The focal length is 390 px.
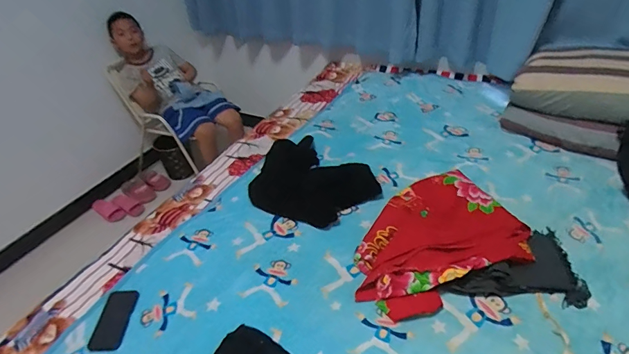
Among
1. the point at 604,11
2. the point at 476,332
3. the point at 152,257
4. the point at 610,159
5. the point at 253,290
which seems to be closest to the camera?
the point at 476,332

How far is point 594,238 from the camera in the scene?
1112 mm

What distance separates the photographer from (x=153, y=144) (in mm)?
2562

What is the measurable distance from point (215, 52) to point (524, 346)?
2.509 meters

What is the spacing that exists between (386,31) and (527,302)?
1.495 metres

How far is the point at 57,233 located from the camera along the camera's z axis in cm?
243.1

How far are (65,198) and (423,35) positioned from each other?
2.238 metres

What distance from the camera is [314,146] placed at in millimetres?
1579

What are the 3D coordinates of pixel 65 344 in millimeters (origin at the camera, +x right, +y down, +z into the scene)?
(-648, 435, 1019)

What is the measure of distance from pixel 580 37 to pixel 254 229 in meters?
1.489

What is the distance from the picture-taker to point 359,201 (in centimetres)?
135.3

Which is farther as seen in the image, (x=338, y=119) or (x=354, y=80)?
(x=354, y=80)

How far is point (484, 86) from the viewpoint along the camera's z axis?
1881 millimetres

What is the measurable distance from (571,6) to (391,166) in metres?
0.962

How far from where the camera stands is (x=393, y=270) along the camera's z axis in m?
1.005

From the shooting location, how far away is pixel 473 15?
1.773 meters

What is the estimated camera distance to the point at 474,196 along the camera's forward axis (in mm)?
1234

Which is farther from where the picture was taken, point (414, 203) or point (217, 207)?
point (217, 207)

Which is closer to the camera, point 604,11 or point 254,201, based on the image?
point 254,201

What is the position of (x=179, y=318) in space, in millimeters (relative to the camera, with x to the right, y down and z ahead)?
(-354, 370, 1029)

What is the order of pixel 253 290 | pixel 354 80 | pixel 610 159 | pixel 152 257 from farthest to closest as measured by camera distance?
pixel 354 80 → pixel 610 159 → pixel 152 257 → pixel 253 290

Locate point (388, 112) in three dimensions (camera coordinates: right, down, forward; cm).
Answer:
(33.7, -29.5, 180.4)

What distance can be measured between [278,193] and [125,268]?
0.537 metres
